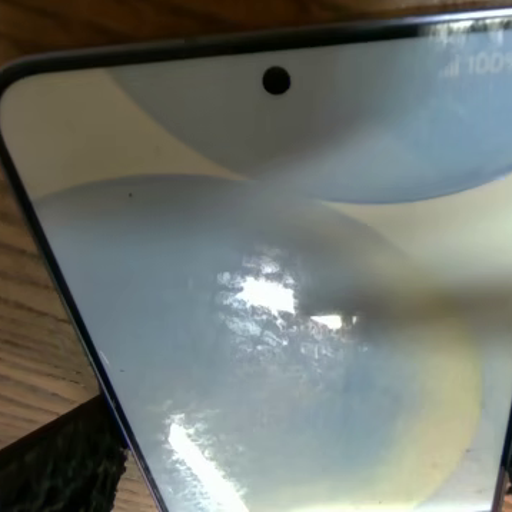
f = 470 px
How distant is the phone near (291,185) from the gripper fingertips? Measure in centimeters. 5.4 centimeters.
